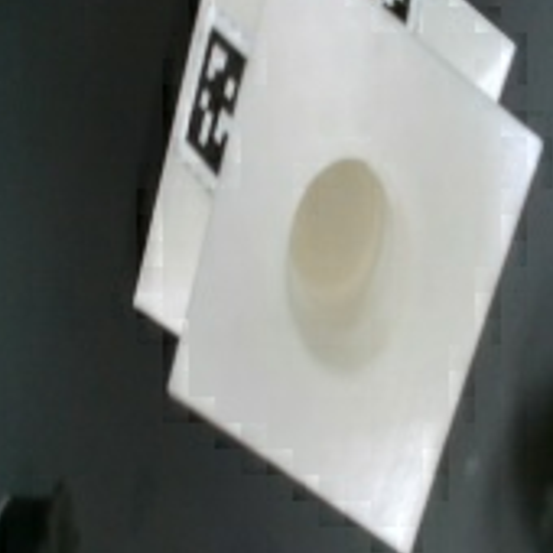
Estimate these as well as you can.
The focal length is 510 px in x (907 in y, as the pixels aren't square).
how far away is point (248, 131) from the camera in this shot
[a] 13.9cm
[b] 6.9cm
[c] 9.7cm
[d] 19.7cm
[c]
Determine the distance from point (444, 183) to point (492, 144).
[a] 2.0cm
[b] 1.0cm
[b]
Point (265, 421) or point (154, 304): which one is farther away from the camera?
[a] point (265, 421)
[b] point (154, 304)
[b]
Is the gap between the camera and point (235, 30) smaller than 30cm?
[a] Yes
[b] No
[a]
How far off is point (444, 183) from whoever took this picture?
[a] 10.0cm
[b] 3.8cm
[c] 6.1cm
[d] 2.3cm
[a]
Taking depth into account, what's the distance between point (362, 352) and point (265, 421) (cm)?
2.2cm
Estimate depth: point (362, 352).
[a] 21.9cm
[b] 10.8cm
[b]
